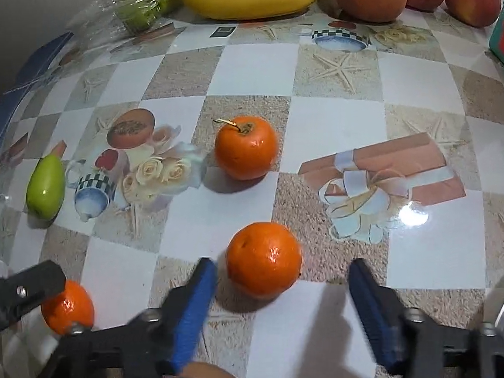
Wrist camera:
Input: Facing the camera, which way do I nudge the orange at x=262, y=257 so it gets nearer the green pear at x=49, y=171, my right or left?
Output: right
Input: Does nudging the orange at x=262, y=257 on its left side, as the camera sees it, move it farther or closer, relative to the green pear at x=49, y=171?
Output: farther
